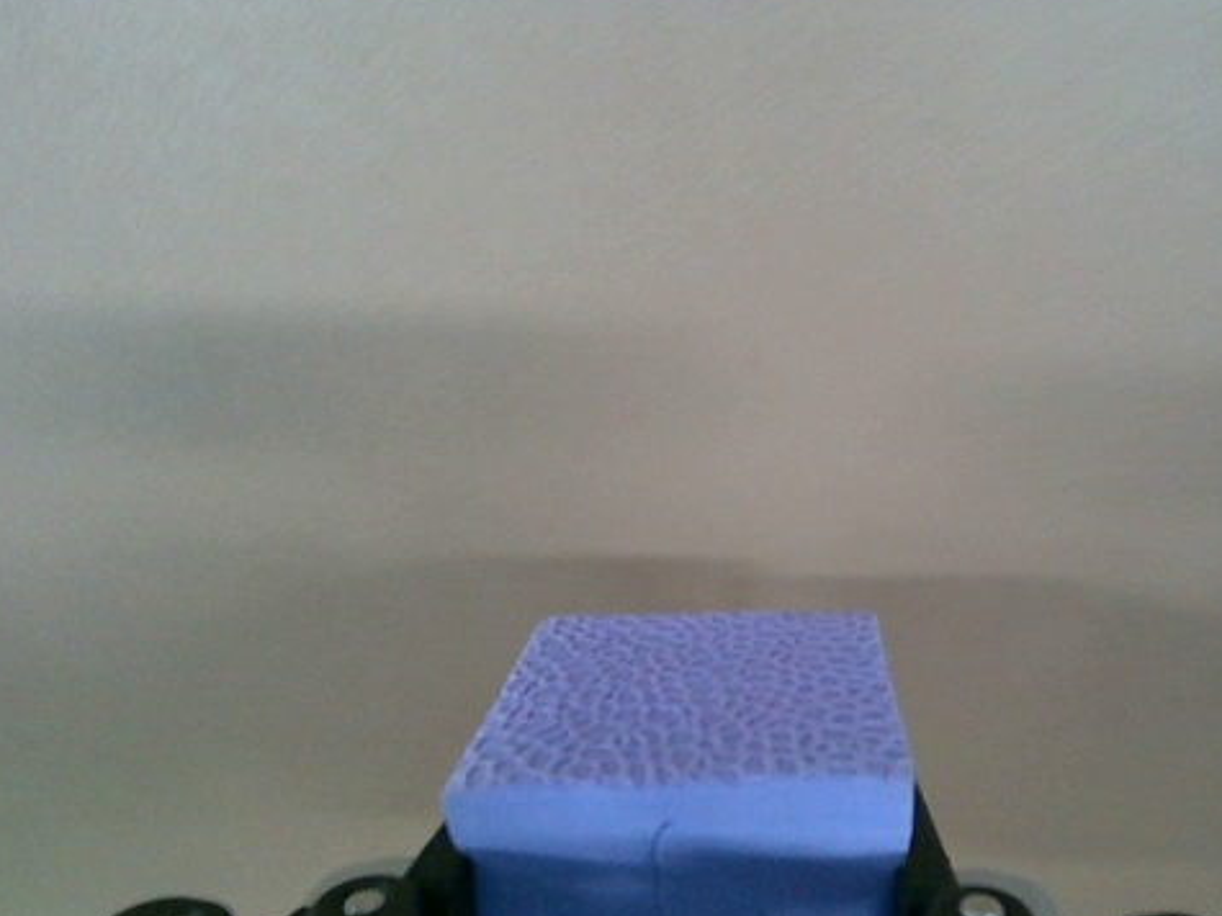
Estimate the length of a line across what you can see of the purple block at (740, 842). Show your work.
True size ~ 5.7 cm
Edges: (456, 842), (906, 842)
Apparent size = 906 - 456 = 450 px
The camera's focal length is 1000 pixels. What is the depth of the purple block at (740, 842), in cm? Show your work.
Depth = focal length * true size / apparent size = 1000 * 5.7 / 450 = 12.7 cm
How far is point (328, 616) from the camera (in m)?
0.24
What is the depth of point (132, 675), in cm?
25.0
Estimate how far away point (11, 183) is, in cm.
21.8
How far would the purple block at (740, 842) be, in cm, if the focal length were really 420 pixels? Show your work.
Depth = focal length * true size / apparent size = 420 * 5.7 / 450 = 5.3 cm
